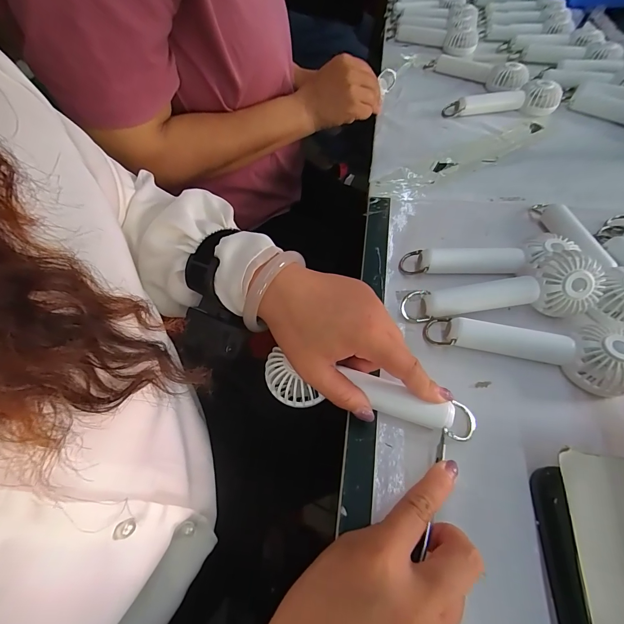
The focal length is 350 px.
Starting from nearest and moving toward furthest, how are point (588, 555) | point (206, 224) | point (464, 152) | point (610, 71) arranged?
point (588, 555) < point (206, 224) < point (464, 152) < point (610, 71)

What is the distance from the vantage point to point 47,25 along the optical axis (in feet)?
0.910

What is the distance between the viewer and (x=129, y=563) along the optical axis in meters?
0.178

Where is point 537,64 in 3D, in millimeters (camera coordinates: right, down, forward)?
(384, -420, 588)

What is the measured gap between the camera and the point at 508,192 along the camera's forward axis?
0.413 meters

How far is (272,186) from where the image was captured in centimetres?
54.9

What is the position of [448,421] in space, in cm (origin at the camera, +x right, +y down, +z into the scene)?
(10.1, 8.1, 25.6)

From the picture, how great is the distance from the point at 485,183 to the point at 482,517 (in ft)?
1.200

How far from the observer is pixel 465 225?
385 mm

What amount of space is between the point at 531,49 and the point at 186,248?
2.323 ft

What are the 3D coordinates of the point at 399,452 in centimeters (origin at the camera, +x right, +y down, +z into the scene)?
(6.6, 10.6, 26.0)

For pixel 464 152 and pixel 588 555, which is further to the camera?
pixel 464 152

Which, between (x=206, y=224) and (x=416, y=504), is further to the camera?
(x=206, y=224)

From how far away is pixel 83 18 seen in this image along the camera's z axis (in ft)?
0.923

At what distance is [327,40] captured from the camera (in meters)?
1.117

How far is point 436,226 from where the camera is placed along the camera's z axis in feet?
1.270

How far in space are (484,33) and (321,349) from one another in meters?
0.762

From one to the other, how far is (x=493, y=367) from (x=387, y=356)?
11.7 cm

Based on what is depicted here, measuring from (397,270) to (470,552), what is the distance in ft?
0.795

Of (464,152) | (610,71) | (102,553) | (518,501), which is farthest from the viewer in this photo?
(610,71)

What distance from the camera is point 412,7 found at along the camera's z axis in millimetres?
718

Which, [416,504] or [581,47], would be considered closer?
[416,504]

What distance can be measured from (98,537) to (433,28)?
34.38 inches
